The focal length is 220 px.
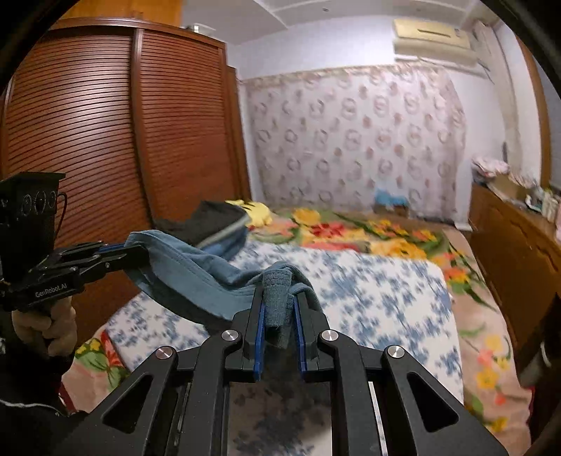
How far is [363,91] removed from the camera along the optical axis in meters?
1.635

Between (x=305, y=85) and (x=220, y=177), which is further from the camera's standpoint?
(x=305, y=85)

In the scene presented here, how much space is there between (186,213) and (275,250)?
0.689m

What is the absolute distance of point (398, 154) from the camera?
177.4 centimetres

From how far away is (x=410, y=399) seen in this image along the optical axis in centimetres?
4.6

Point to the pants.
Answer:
[196,277]

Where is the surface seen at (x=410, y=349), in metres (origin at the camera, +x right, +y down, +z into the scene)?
(0.234, 0.194, 0.309)

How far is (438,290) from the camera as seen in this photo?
41.4cm

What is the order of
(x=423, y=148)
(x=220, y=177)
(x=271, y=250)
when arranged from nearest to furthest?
1. (x=271, y=250)
2. (x=220, y=177)
3. (x=423, y=148)

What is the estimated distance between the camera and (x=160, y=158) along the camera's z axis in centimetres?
90.5

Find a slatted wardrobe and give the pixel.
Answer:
(105,133)

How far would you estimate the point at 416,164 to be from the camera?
5.680 ft

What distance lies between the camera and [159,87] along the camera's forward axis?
77.5 centimetres

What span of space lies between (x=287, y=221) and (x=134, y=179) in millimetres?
1049

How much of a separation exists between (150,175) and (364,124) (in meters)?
1.883

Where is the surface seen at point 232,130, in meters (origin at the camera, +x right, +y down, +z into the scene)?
(-0.332, -0.767, 1.354)

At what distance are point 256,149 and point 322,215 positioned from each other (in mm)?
1334

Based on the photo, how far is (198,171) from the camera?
1.149 m

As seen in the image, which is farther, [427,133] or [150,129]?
[427,133]
